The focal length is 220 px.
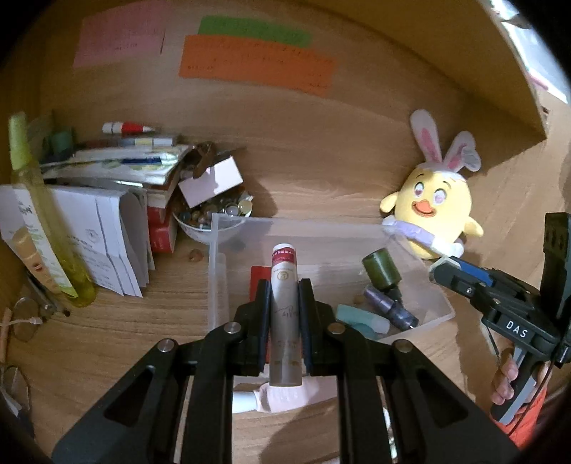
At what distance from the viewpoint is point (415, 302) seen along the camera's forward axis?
0.25 metres

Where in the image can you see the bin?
(218, 286)

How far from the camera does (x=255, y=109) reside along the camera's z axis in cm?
26.6

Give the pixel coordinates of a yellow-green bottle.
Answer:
(39, 214)

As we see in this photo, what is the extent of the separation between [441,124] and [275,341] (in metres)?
0.50

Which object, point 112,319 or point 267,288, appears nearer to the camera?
point 267,288

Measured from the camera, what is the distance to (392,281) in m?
0.27

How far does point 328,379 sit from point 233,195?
25.2 cm

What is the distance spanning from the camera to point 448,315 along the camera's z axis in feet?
0.60

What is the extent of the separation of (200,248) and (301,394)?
0.22 meters

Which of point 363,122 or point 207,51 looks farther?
point 363,122

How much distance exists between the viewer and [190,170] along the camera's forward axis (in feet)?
0.81

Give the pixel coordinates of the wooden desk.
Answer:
(107, 336)

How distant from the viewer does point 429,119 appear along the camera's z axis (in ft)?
0.98

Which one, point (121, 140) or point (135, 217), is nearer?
point (135, 217)

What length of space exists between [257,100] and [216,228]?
0.600ft

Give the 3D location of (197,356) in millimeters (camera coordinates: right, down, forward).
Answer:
(-32, 45, 65)

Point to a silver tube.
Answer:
(284, 321)

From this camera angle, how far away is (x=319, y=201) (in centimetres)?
39.8

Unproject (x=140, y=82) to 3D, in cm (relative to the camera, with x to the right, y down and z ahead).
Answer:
(-19.1, -19.4, 19.0)

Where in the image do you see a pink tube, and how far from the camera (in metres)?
[286, 398], 0.156 metres

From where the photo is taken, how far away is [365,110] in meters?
0.30
